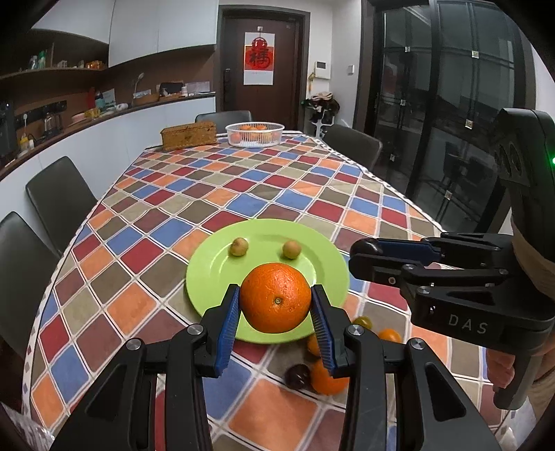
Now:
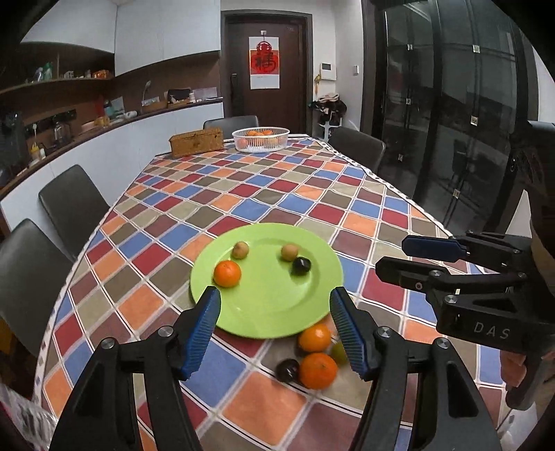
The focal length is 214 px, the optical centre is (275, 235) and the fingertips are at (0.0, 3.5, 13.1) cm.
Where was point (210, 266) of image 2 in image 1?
[207, 264]
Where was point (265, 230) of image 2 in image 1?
[264, 226]
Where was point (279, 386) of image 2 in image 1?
[288, 393]
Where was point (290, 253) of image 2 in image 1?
[292, 250]
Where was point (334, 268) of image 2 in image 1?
[338, 267]
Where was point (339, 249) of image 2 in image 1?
[341, 247]
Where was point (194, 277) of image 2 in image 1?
[190, 275]
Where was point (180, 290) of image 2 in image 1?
[174, 290]
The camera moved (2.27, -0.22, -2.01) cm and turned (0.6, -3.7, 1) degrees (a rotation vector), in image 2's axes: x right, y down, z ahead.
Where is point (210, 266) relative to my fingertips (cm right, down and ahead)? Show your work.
Match in image 1: (207, 264)
Lens distortion: small
Without the rotation = (207, 264) rotated by (-0.6, 3.7, -1) degrees = (222, 267)
Disparity in x = 222 − 210 = 12 px
Pixels from centre = 222 − 275 = -53 px
Depth = (focal length × move right − pixels from centre × move ahead) ÷ disparity = (214 × 2.27 − (-53) × (-2.01)) ÷ 12 = (485.78 − 106.53) ÷ 12 = 379.25 ÷ 12 = 31.6 cm
Right of the camera ≈ -10.0 cm
Down from the camera ≈ 4.7 cm
From the fingertips = (right, down, depth) − fingertips = (-10.0, 4.7, 31.6) − (0.0, 3.5, 13.1) = (-10.0, 1.2, 18.5) cm
If I closed now, would that point be between the fingertips? no
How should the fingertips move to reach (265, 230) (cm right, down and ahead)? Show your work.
Match in image 1: (264, 226)
Lens distortion: small
Without the rotation = (264, 226) rotated by (-0.6, 3.7, -1) degrees = (278, 228)
Disparity in x = 278 − 265 = 13 px
Pixels from centre = 278 − 275 = 3 px
Depth = (focal length × move right − pixels from centre × move ahead) ÷ disparity = (214 × 2.27 − 3 × (-2.01)) ÷ 13 = (485.78 − (-6.03)) ÷ 13 = 491.81 ÷ 13 = 37.8 cm
Right of the camera = (x − centre x) × depth ÷ focal length = (265 − 275) × 37.8 ÷ 214 = -1.8 cm
Down from the camera = (y − centre y) × depth ÷ focal length = (230 − 235) × 37.8 ÷ 214 = -0.9 cm
From the fingertips = (right, down, depth) − fingertips = (-1.8, -0.9, 37.8) − (0.0, 3.5, 13.1) = (-1.8, -4.4, 24.7) cm
If I closed now, would that point be between the fingertips? no
